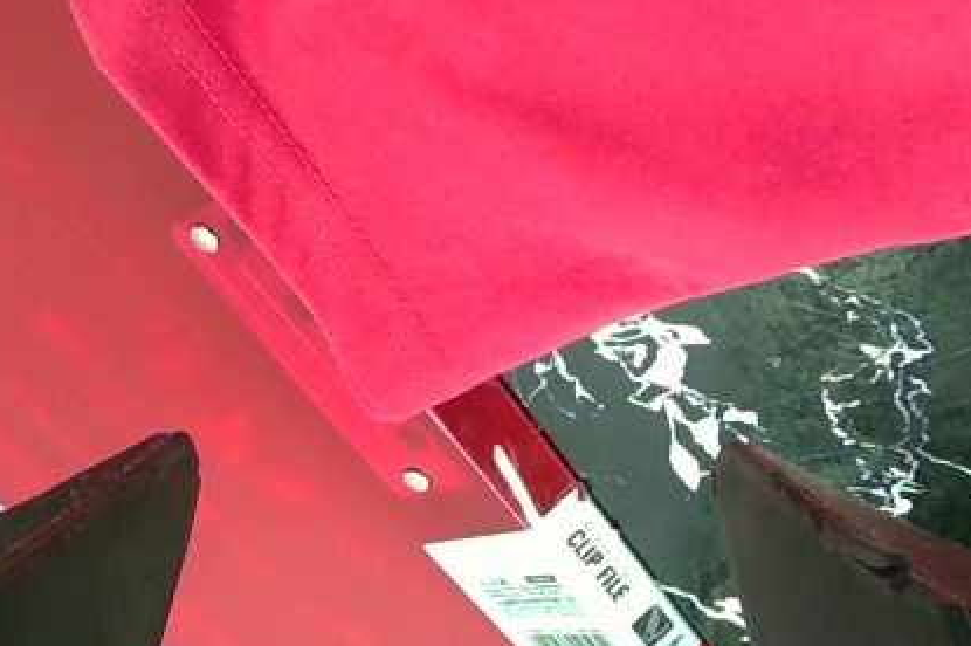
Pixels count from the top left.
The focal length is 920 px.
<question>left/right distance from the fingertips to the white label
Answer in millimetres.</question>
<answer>28mm to the right</answer>
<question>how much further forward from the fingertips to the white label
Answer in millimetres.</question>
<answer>~33mm</answer>
